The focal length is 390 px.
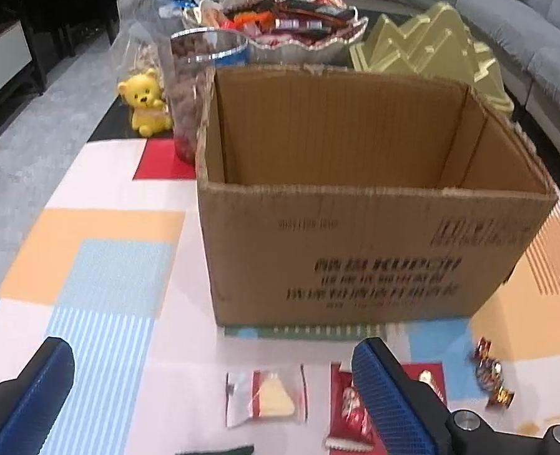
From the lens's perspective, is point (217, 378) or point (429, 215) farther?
point (217, 378)

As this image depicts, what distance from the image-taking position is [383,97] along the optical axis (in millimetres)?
311

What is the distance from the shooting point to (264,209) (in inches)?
7.84

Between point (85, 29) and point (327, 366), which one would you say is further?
point (85, 29)

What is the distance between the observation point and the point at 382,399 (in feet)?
0.30

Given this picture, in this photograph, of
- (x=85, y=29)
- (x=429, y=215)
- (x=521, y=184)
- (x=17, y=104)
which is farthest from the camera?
(x=85, y=29)

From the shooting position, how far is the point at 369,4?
5.414 feet

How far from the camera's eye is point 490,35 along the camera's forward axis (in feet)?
4.25

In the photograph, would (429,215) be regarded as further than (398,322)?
No

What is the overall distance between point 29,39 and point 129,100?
1386 mm

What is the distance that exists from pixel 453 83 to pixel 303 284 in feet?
0.73

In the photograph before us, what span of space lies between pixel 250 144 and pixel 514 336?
308 mm

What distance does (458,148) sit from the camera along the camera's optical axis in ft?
1.11

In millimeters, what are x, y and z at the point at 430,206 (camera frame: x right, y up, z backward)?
(84, 12, -202)

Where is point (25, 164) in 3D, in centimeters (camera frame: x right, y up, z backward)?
(-86.8, 22.9, -110.6)

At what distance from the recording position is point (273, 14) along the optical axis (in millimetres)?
482

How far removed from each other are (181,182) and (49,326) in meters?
0.21

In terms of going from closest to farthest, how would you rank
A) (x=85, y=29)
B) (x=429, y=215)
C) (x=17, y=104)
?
(x=429, y=215)
(x=17, y=104)
(x=85, y=29)

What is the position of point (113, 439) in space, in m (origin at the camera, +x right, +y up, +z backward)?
(-0.116, -0.156, -0.230)

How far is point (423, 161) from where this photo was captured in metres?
0.36

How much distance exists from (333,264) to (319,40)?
38.7 centimetres

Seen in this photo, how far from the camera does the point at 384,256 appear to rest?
0.23 meters

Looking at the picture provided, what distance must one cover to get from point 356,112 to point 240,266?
0.18 meters
